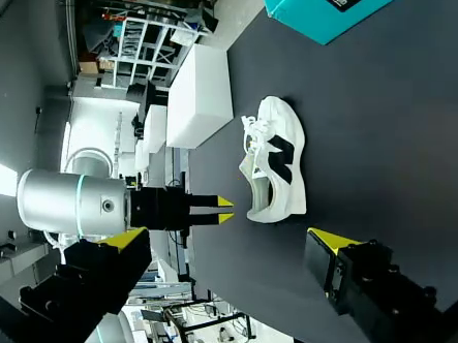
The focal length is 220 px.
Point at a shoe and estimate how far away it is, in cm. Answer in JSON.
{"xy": [269, 166], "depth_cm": 42.3}
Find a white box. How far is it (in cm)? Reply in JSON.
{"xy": [200, 110], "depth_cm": 67.6}
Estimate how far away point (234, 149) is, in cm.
72.3
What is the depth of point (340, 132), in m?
0.372
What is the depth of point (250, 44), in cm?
65.9
